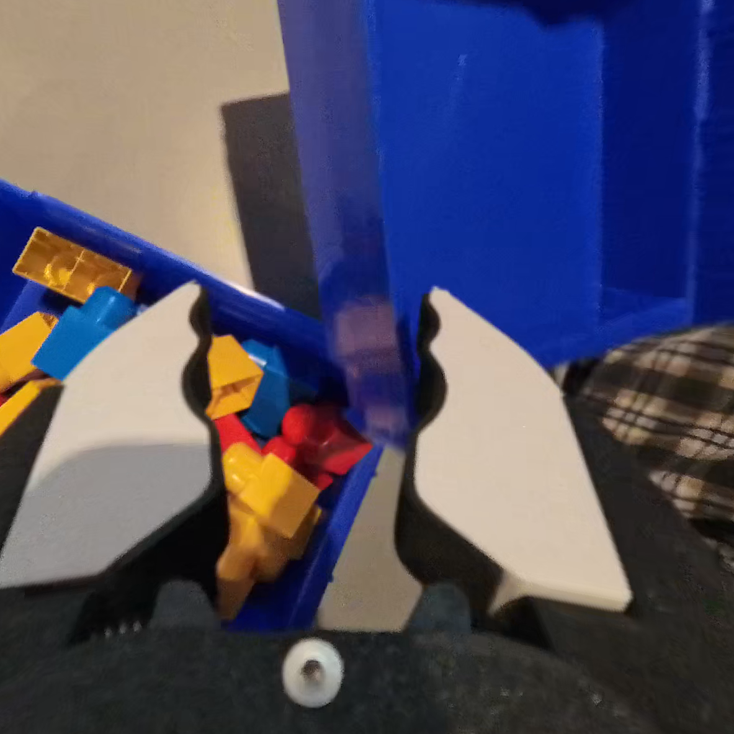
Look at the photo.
> Which of these two is further from the camera: the spot at pixel (345, 564), the spot at pixel (344, 292)?
spot at pixel (345, 564)
> Which of these two is further from the camera: the spot at pixel (297, 327), the spot at pixel (608, 479)?
spot at pixel (297, 327)
> Which of these two is further from the camera: the spot at pixel (701, 49), the spot at pixel (594, 453)?
spot at pixel (701, 49)
> Are the camera and the spot at pixel (281, 137) separated by more than 56cm?
no
> Quick check: how far is the spot at pixel (594, 453) from the spot at pixel (344, 292)? I need it in cm. Digits only.
12.0
